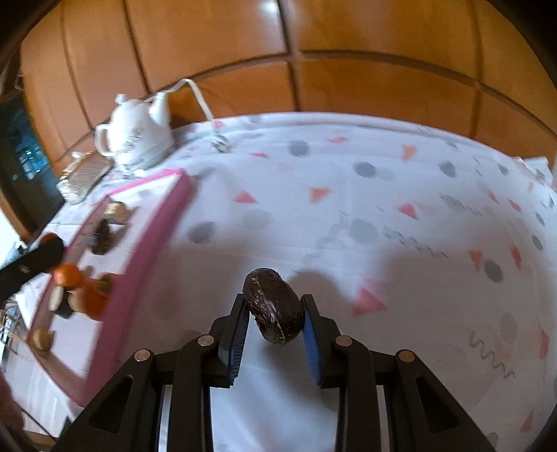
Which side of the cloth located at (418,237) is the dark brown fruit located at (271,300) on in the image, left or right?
Left
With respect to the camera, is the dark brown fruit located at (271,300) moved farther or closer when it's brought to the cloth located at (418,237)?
Farther
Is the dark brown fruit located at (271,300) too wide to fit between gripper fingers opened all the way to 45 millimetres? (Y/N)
N
